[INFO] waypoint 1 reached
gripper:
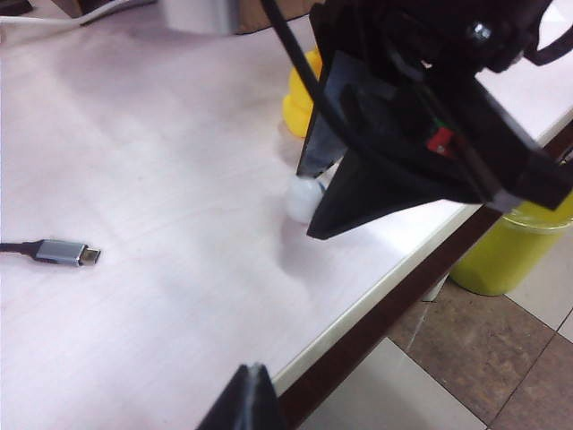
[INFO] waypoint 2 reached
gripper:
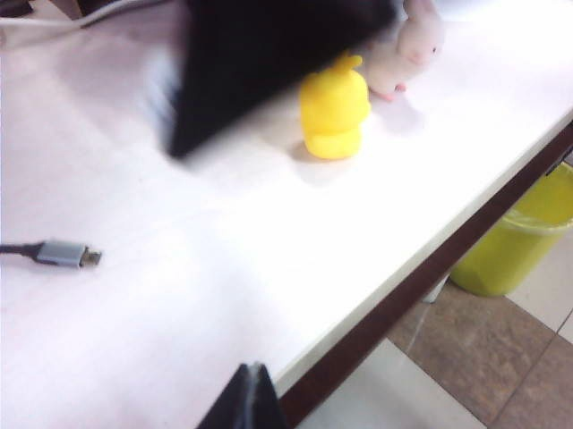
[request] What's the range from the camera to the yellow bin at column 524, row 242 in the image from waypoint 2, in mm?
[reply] 828 millimeters.
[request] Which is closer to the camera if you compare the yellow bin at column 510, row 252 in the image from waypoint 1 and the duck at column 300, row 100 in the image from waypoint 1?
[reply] The duck.
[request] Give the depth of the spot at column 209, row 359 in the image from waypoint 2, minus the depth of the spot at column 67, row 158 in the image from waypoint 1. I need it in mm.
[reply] -82 millimeters.
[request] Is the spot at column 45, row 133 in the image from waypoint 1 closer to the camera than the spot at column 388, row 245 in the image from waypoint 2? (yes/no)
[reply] No.
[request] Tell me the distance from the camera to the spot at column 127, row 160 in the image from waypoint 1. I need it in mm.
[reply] 251 millimeters.
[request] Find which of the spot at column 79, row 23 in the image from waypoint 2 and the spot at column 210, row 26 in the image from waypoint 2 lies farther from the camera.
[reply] The spot at column 79, row 23 in the image from waypoint 2.
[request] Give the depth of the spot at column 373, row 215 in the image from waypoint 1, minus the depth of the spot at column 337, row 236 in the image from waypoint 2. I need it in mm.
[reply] -46 millimeters.
